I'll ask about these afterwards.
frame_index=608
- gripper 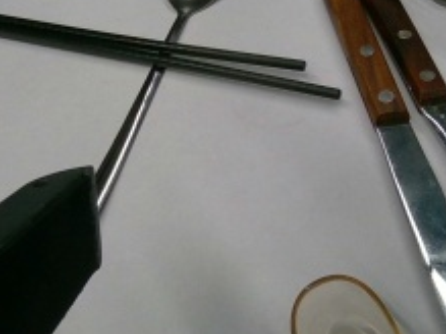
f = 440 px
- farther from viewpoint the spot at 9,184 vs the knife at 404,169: The spot at 9,184.
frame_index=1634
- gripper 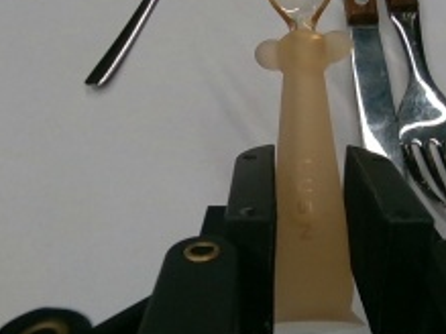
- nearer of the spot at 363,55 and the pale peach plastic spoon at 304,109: The pale peach plastic spoon at 304,109.
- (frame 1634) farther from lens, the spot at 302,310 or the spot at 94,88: The spot at 94,88.
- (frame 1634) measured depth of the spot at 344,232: 87 mm.
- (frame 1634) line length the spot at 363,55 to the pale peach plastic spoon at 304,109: 93 mm.
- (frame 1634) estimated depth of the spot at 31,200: 176 mm.
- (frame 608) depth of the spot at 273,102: 180 mm.
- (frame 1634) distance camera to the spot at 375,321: 74 mm.
